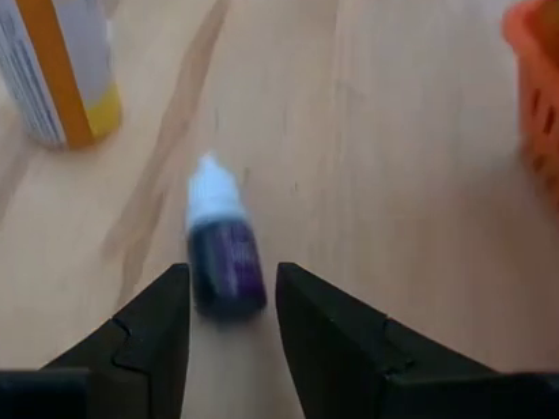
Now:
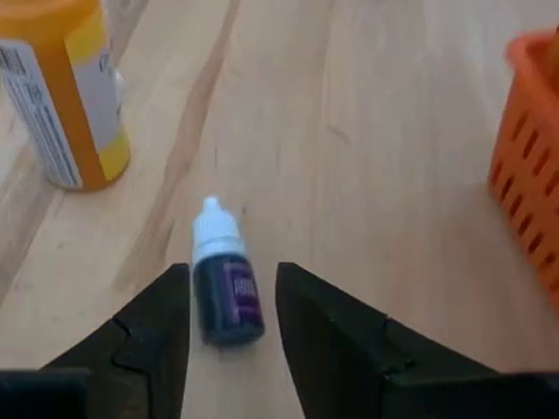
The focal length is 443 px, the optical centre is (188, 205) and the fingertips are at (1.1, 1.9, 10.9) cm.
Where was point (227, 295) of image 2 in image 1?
[225, 263]
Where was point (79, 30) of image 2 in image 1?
out of view
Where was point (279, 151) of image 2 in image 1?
[286, 111]
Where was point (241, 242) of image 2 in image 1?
[241, 206]
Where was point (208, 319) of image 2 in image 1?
[205, 288]
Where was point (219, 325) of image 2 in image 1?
[218, 295]
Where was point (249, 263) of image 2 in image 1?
[250, 228]
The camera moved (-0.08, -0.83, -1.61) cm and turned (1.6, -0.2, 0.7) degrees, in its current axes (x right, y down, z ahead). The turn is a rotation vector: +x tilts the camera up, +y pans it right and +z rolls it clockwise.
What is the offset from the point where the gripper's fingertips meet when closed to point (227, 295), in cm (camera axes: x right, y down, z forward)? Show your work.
Match in image 1: (225, 263)
Lens distortion: small
With the camera's turn undone = (225, 263) rotated by (-1.6, 0.2, -0.7) degrees = (227, 275)
Disparity in y = 275 − 295 = -20 px
Pixels from centre = 275 − 205 = 70 px
Depth = (focal length × move down − pixels from centre × move ahead) ÷ disparity = (443 × (-0.83) − 70 × (-1.61)) ÷ (-20) = (-367.69 − (-112.7)) ÷ (-20) = -254.99 ÷ (-20) = 12.7 cm
Right of the camera = (x − centre x) × depth ÷ focal length = (227 − 188) × 12.7 ÷ 443 = 1.1 cm
Down from the camera = (y − centre y) × depth ÷ focal length = (295 − 205) × 12.7 ÷ 443 = 2.6 cm
From the fingertips = (right, down, depth) − fingertips = (1.1, 2.6, 12.7) − (1.1, 1.9, 10.9) = (0.0, 0.7, 1.8) cm
Would closing now pinch that exact spot? maybe
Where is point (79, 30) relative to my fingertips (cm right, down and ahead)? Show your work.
Match in image 1: out of view, so can't triangulate
Depth ≈ 11.8 cm
Right of the camera = (x − centre x) × depth ÷ focal length = (79 − 188) × 11.8 ÷ 443 = -2.9 cm
Down from the camera = (y − centre y) × depth ÷ focal length = (30 − 205) × 11.8 ÷ 443 = -4.7 cm
From the fingertips = (right, down, depth) − fingertips = (-2.9, -4.7, 11.8) − (1.1, 1.9, 10.9) = (-4.0, -6.6, 0.9) cm
Would closing now pinch that exact spot? no
